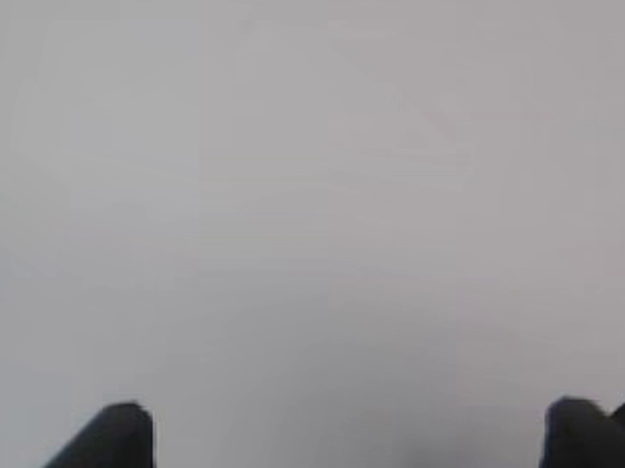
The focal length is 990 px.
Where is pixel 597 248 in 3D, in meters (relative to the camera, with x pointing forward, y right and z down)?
(0.351, 0.102, 0.005)

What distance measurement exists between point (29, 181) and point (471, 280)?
16.0 cm

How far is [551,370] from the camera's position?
1.154 feet

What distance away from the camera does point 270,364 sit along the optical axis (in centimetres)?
35.0

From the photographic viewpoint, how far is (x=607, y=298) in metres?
0.35

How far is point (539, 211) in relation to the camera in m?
0.35

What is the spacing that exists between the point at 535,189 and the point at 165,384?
0.485ft

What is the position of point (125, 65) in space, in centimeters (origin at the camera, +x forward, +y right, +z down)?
(34.9, -6.6, -6.0)

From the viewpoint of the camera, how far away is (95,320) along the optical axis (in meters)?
0.35

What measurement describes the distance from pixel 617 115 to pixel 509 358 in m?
0.10

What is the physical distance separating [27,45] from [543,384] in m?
0.22

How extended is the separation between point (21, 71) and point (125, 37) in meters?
0.04

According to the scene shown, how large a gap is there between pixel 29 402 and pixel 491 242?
17.2cm

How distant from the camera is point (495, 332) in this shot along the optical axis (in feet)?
1.15

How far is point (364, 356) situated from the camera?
13.80 inches

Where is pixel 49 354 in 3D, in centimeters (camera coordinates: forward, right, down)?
(34.9, -9.2, 4.2)

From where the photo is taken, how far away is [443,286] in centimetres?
35.1

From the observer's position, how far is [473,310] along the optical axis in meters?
0.35
